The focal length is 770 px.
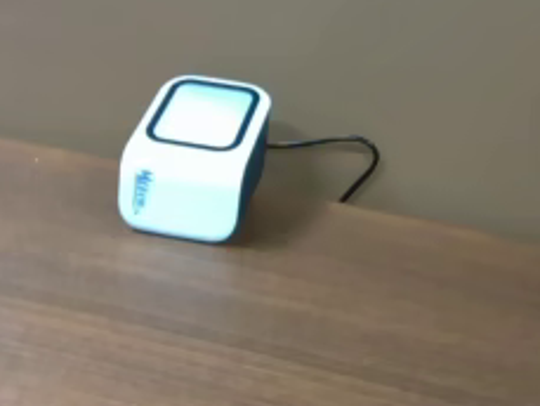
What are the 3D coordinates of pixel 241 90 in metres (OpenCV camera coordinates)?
(-0.020, -0.088, 0.612)

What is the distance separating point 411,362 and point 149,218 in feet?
0.733

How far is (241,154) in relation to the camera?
0.556 metres

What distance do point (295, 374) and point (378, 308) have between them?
3.68 inches

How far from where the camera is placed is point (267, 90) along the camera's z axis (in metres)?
0.650

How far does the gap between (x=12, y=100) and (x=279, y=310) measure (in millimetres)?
376

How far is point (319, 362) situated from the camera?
0.438 meters

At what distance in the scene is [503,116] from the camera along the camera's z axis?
0.595 m

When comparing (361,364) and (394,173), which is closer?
(361,364)

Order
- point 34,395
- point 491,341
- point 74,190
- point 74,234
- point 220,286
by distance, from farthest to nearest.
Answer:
point 74,190 → point 74,234 → point 220,286 → point 491,341 → point 34,395

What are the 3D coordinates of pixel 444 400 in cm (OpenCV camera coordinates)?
(9.7, 10.9, 41.2)

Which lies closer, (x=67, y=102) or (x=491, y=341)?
(x=491, y=341)

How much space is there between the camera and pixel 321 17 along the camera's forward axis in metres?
0.612

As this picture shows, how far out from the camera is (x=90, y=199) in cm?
62.0

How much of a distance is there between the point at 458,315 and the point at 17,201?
342 mm

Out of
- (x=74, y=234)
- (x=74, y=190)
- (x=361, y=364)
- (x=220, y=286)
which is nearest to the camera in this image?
(x=361, y=364)

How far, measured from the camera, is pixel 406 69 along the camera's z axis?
606mm

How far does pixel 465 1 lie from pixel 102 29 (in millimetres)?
307

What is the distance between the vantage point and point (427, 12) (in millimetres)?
584

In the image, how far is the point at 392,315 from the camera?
0.489 m

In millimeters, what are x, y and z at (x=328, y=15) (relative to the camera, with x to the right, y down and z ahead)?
(48, -148, 609)

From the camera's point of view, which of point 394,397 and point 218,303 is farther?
point 218,303

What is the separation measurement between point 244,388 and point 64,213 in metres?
0.241
